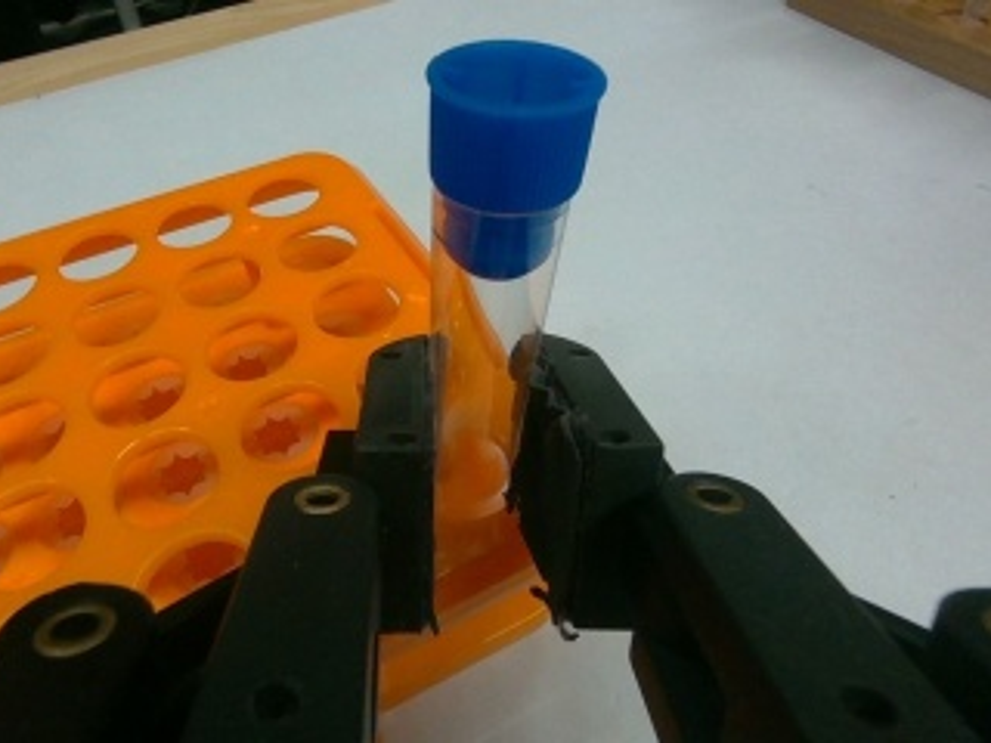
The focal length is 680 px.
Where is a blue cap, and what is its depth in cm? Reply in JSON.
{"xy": [518, 88], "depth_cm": 5.5}
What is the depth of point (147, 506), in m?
0.114
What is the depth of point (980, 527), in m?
0.153
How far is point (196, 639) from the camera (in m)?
0.067
